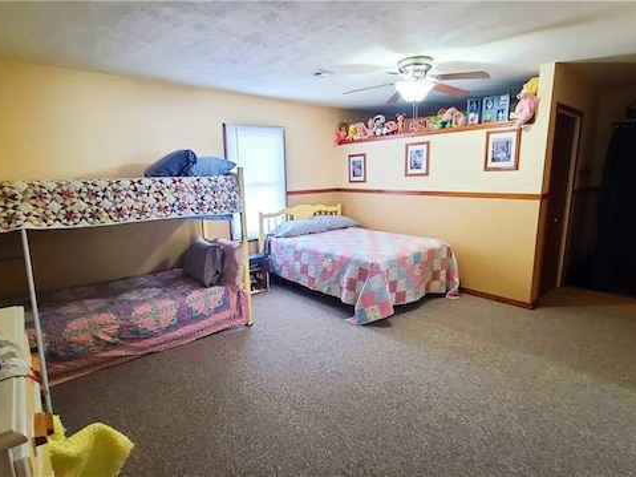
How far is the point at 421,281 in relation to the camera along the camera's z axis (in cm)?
363

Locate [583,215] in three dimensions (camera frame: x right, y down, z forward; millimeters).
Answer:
(3240, -273, 4355)

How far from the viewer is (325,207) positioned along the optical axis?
5.07m

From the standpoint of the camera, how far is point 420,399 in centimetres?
219

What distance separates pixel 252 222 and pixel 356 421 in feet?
9.78

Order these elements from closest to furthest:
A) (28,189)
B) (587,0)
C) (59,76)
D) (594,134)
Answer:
(587,0) → (28,189) → (59,76) → (594,134)

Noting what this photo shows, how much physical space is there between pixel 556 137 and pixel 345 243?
2.30 metres

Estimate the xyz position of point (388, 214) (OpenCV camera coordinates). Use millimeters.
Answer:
(933, -314, 4749)

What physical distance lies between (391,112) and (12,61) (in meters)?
4.25

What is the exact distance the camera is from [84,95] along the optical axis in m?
3.18

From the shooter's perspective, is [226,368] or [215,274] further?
[215,274]

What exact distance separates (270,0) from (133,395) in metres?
2.46

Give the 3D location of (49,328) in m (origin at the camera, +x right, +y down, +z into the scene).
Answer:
(-1.80, 0.61, 2.43)

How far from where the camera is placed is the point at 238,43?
2.49m

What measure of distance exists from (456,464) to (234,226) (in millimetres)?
3215

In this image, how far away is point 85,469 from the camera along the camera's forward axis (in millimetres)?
1170

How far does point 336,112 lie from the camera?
16.8ft

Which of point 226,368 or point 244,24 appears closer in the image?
point 244,24

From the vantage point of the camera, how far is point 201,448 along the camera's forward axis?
185 centimetres

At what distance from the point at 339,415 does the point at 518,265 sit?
8.21 feet

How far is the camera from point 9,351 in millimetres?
896

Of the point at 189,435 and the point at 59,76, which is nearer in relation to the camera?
the point at 189,435

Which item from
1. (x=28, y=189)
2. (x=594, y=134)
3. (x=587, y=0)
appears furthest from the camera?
(x=594, y=134)
